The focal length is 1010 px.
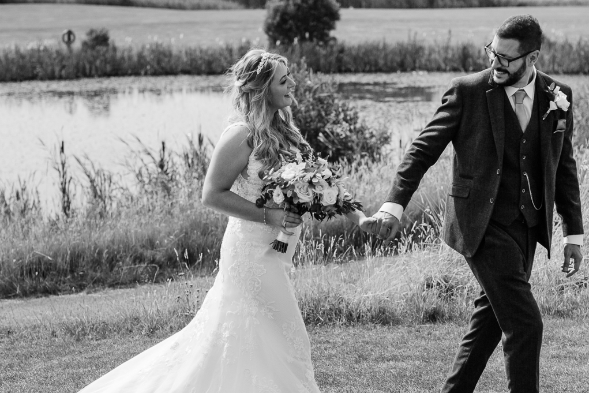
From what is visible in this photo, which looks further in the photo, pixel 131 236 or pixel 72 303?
pixel 131 236

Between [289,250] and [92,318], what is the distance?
334 cm

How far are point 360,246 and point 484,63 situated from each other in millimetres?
20290

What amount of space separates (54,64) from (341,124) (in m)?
18.4

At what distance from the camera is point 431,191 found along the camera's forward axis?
11507 mm

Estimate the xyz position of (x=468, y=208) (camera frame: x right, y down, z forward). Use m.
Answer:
(0.83, 0.06, 4.76)

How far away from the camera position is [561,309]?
304 inches

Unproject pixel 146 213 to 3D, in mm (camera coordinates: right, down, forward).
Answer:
(-1745, 205, 12060)

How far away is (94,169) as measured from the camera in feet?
46.1

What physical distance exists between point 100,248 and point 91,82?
63.6 ft

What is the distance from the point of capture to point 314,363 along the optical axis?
6546mm

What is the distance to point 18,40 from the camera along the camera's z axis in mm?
38698

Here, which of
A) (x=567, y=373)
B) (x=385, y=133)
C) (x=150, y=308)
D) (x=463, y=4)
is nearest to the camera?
(x=567, y=373)

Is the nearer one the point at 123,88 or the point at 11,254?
the point at 11,254

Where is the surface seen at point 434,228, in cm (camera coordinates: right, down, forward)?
(143, 33, 1028)

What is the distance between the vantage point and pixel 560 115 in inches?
192

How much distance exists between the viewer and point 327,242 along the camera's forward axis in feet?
35.6

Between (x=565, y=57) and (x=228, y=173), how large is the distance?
25.1 metres

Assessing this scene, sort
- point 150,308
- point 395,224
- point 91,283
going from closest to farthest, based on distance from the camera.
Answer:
1. point 395,224
2. point 150,308
3. point 91,283

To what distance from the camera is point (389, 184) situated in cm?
1220

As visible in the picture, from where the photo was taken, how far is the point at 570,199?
496cm

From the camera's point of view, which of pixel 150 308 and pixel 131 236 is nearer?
pixel 150 308

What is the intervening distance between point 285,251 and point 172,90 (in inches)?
885
